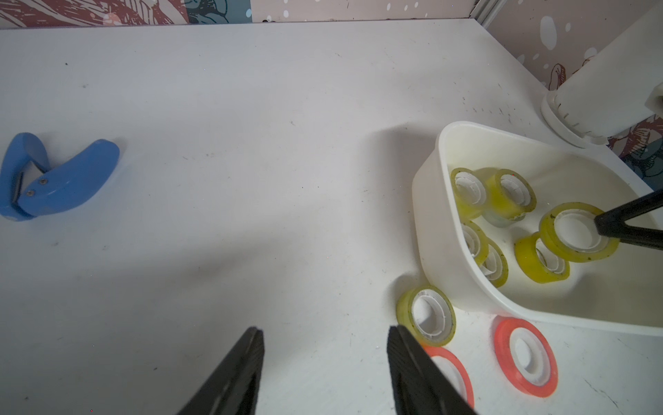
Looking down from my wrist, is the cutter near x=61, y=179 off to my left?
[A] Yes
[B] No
A
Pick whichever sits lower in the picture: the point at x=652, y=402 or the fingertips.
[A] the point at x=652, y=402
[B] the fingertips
A
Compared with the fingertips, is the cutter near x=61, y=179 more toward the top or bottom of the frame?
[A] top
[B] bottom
A
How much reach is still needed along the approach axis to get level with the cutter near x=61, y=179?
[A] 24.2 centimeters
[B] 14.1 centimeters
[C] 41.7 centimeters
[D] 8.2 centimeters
D
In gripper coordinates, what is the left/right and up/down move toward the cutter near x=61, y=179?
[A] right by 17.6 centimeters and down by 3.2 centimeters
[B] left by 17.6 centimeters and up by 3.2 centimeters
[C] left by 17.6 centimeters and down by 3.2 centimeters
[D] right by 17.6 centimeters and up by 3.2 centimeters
B
